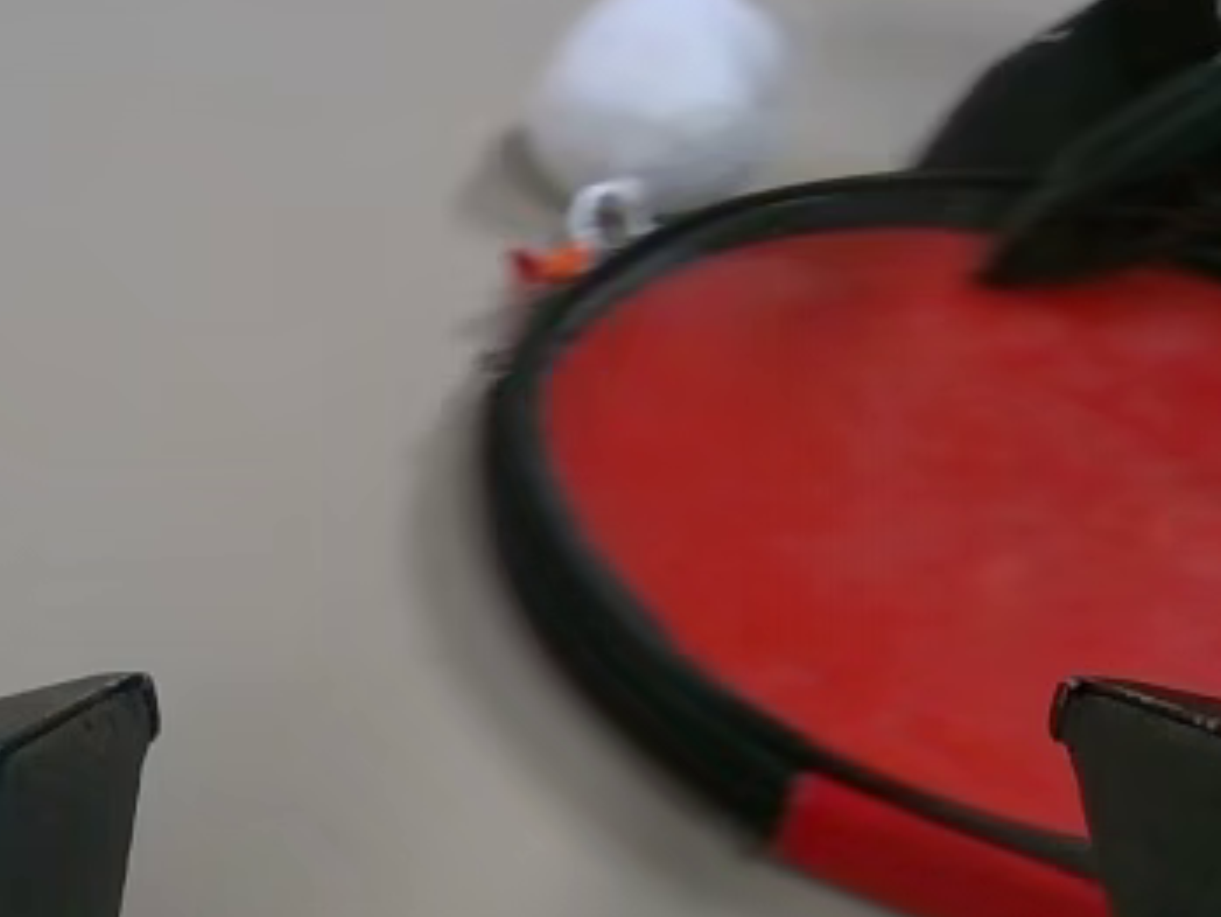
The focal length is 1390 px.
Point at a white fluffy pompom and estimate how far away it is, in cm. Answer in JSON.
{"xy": [655, 92], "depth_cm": 31.6}
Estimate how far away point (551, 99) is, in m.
0.325
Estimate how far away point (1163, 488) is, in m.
0.244
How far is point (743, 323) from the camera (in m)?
0.277
